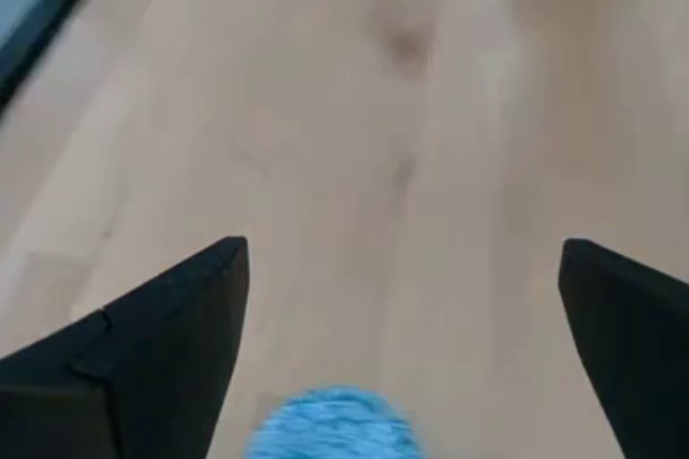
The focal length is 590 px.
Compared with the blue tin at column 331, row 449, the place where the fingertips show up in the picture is higher.
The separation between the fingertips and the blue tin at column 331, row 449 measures 12 centimeters.
